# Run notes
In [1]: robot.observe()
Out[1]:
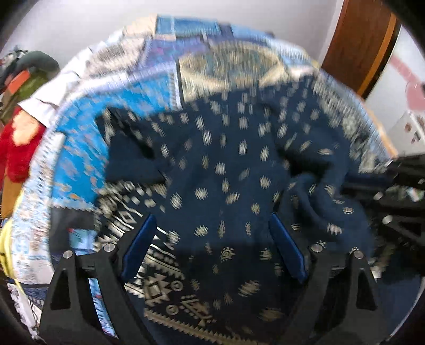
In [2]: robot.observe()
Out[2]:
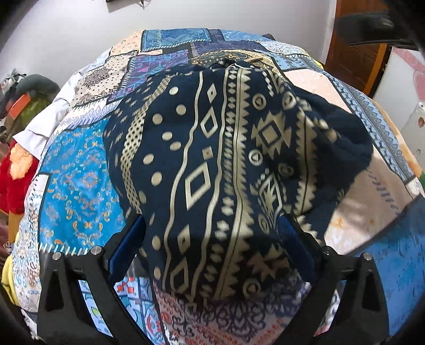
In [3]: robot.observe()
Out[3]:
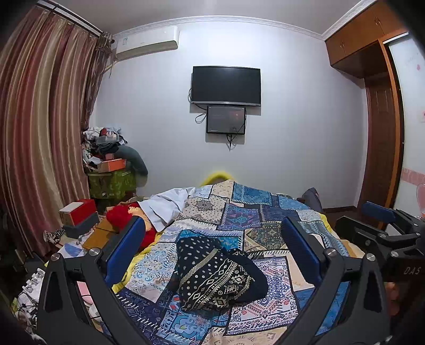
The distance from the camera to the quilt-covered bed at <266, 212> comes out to 82.0 cm.
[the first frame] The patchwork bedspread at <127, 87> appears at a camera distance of 28.0 cm.
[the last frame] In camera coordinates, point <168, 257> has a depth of 47.0 cm.
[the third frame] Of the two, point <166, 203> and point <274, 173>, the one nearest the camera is point <166, 203>.
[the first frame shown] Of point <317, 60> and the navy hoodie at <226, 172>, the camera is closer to the navy hoodie at <226, 172>.
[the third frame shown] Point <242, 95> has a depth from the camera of 156.3 cm.
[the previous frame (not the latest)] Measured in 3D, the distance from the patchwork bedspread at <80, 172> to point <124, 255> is 24.3 cm.
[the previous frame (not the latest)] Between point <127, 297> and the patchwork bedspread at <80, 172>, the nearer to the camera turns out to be point <127, 297>.
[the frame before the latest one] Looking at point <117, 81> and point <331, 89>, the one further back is point <117, 81>.
